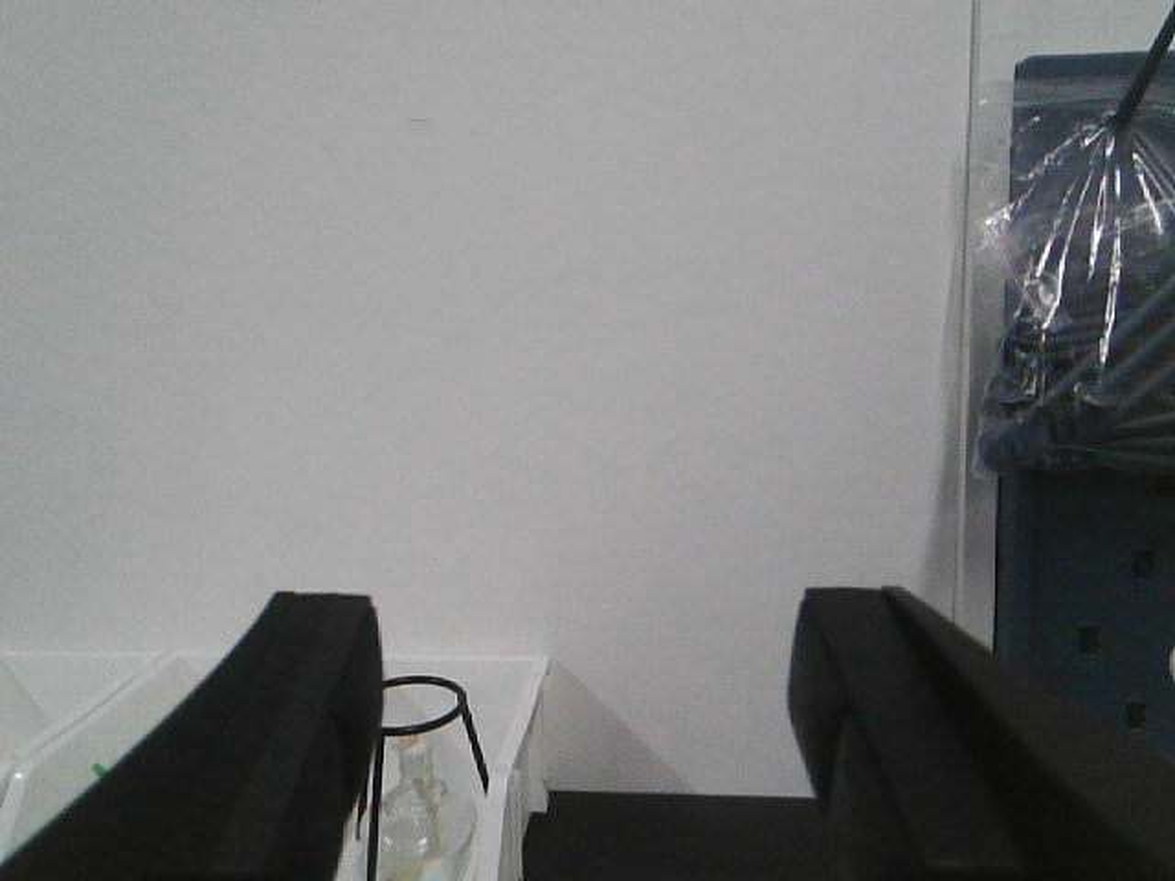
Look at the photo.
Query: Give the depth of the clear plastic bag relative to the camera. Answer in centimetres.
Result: 59.1
